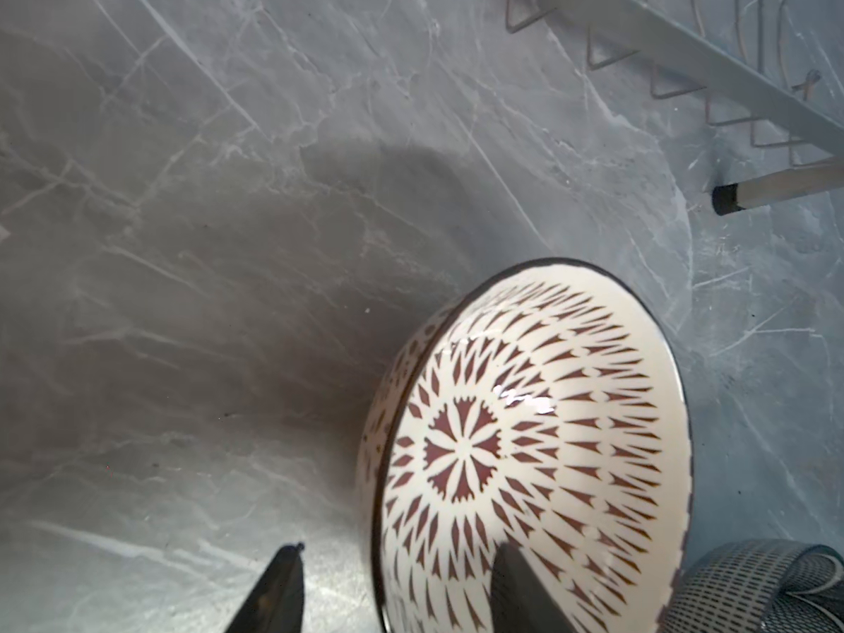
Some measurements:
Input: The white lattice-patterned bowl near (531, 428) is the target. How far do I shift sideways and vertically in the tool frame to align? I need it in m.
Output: Right by 0.047 m, down by 0.028 m.
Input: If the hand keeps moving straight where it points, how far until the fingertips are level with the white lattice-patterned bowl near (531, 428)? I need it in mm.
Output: 72 mm.
